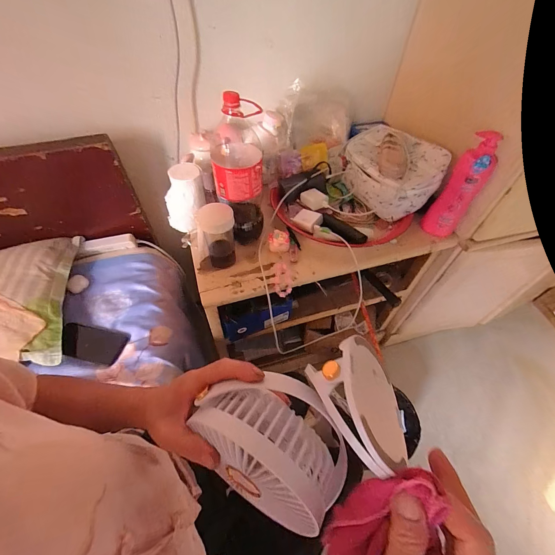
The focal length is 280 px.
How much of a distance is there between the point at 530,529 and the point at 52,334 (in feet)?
4.892

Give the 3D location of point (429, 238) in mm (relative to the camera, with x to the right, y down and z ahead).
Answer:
(396, -101, 717)

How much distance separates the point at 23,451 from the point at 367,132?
83.0cm

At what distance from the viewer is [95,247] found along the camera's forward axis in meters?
0.772

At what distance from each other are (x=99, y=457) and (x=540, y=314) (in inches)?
67.27

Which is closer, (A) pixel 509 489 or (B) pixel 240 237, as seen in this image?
(B) pixel 240 237

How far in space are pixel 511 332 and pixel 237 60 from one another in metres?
1.615

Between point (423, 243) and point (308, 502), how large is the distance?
66.5 cm

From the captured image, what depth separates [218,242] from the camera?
0.644 m

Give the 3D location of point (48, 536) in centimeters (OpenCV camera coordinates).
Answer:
(-14.5, 16.4, 17.5)

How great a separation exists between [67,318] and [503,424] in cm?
159.6

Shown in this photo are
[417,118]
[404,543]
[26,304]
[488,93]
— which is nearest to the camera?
[404,543]

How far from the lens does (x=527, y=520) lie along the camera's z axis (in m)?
0.888

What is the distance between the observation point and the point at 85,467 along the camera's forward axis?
0.216 meters

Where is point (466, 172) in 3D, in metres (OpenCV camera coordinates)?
(0.412, -0.228, 0.602)

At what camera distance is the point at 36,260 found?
674 millimetres

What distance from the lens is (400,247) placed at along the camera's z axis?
697 mm

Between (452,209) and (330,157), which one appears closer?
(452,209)

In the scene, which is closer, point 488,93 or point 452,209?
point 452,209

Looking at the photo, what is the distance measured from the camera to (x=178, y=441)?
0.258m

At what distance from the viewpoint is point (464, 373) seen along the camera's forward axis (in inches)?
53.09

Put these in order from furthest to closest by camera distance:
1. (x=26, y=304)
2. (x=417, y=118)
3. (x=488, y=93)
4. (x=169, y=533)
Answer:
1. (x=417, y=118)
2. (x=488, y=93)
3. (x=26, y=304)
4. (x=169, y=533)

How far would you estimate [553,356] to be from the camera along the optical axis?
1192 millimetres
